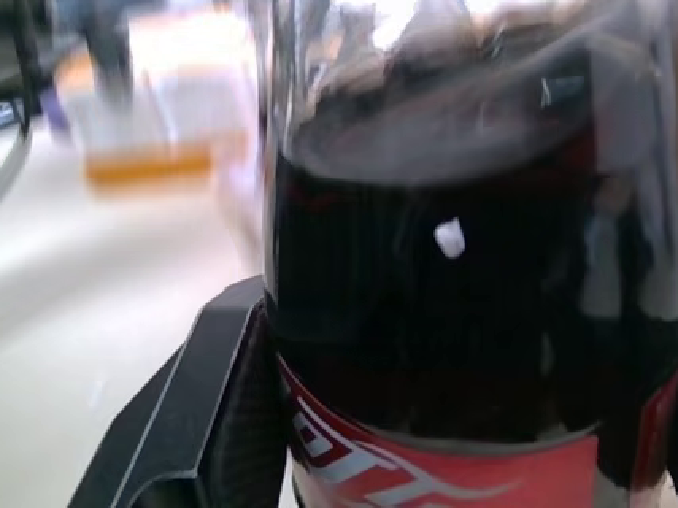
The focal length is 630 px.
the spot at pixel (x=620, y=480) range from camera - 6 centimeters
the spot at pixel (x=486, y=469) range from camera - 6 centimeters
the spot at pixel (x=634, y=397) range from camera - 6 centimeters
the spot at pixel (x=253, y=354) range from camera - 7 centimeters
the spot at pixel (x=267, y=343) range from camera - 8 centimeters
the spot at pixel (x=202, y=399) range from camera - 6 centimeters
